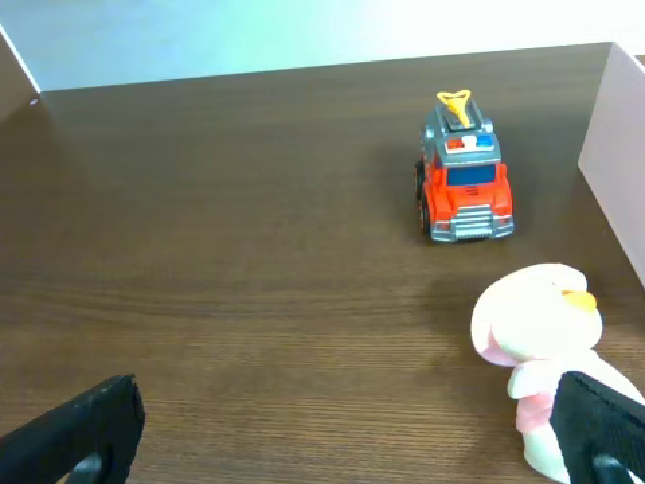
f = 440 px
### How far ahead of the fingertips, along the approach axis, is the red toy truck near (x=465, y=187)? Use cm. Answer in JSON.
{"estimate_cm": 20.8}

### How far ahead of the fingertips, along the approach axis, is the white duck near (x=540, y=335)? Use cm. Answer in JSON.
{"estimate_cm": 9.9}

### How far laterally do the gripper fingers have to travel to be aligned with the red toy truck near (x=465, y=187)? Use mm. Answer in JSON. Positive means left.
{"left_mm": -77}

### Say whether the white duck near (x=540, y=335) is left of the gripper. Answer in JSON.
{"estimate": false}

